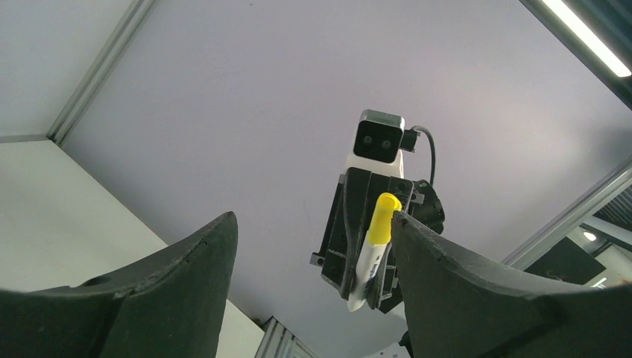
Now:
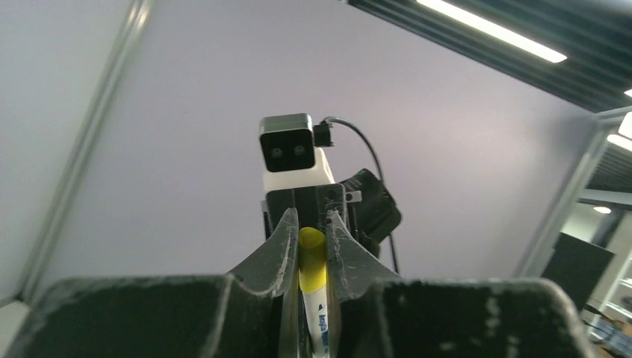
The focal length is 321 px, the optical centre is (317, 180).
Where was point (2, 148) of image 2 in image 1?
out of view
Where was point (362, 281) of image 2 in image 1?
on the gripper
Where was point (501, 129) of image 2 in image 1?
[554, 120]
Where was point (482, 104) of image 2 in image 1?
[546, 90]
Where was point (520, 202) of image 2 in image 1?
[541, 195]
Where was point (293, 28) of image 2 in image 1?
out of view
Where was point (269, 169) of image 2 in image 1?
moved
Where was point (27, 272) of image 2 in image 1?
[63, 118]
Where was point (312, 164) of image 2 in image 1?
moved
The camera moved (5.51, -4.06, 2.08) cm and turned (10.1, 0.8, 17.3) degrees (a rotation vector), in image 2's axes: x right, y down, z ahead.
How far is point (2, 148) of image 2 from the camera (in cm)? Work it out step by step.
In image 1: out of view, so can't triangulate
Depth by eye ≈ 58.9 cm
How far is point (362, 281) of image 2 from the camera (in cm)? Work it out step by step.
In image 1: it moves with the camera, so can't triangulate
Depth by eye ≈ 7.4 cm
